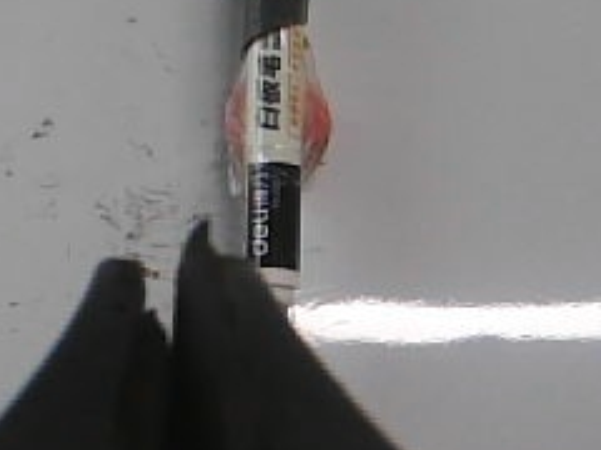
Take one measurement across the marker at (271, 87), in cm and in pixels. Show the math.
Real span ≈ 2.5 cm
Endpoints: (234, 85), (322, 91)
Span in the image = sqrt((322 - 234)^2 + (91 - 85)^2) = 88 px
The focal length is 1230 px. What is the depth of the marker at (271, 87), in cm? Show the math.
Depth = focal length * real span / span in the image = 1230 * 2.5 / 88 = 34.9 cm
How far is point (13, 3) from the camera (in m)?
0.37
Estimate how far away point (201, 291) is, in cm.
10.6
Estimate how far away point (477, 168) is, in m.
0.35
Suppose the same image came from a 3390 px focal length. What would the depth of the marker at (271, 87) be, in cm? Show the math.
Depth = focal length * real span / span in the image = 3390 * 2.5 / 88 = 96.3 cm
